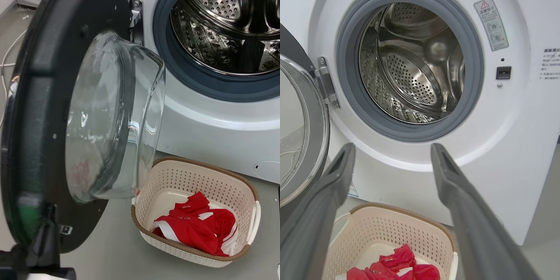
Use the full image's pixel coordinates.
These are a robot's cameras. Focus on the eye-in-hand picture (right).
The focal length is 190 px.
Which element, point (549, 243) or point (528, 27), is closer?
point (528, 27)

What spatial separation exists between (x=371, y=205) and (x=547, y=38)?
0.53m

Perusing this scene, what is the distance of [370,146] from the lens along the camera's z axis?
1.851 ft

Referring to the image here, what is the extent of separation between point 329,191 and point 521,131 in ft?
1.27

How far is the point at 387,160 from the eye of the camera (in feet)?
1.83

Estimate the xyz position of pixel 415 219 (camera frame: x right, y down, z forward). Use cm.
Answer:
(-1.4, 21.0, 51.4)

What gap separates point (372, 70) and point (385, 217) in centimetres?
56.8

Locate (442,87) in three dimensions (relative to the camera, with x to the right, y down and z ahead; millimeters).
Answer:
(87, -215, 811)

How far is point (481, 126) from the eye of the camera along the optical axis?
0.43m

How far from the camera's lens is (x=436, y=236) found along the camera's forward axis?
499 mm

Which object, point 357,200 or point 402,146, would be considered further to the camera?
point 357,200

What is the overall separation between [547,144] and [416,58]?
565 millimetres

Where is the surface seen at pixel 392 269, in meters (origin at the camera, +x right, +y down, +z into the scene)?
(-0.070, 0.338, 0.493)

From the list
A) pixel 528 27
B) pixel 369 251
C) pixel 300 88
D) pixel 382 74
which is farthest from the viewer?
pixel 382 74

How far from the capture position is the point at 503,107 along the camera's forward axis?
391mm

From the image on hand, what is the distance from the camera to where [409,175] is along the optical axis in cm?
54.7

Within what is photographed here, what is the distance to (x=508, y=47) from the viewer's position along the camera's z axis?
33.8cm

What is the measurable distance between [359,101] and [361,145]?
0.441 feet

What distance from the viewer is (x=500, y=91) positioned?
378mm

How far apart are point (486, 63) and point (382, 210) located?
448 mm

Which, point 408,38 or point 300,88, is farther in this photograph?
point 408,38

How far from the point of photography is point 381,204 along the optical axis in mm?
542

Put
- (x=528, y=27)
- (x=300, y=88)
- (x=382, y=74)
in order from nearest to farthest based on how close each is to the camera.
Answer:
1. (x=528, y=27)
2. (x=300, y=88)
3. (x=382, y=74)
